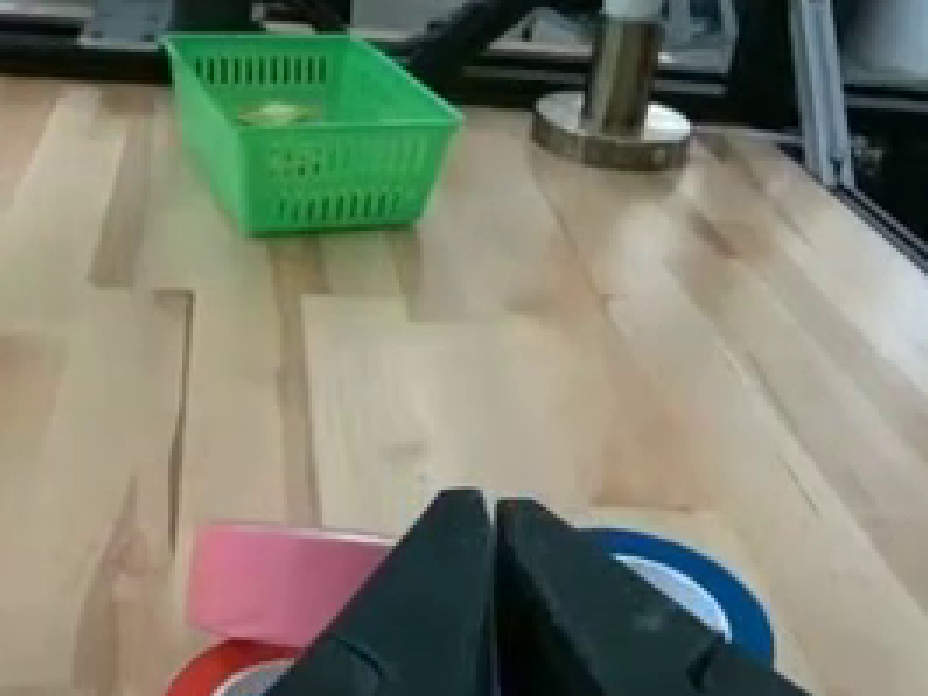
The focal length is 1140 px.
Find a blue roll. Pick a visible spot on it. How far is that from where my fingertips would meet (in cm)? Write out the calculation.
Where the fingertips would meet: at (493, 544), depth ≈ 11.0 cm
Blue roll: at (716, 582), depth ≈ 25.8 cm
Forward = object depth − fingertip depth = 25.8 − 11.0 = 14.8 cm
Right of the fingertips ≈ 6.5 cm
Down from the fingertips ≈ 3.5 cm
Distance = √(forward² + right² + down²) = √(14.8² + 6.5² + 3.5²) = 16.5 cm
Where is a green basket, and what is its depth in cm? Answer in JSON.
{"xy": [334, 173], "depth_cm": 53.1}
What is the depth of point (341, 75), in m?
0.652
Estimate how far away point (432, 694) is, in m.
0.067
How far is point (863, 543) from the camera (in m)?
0.365
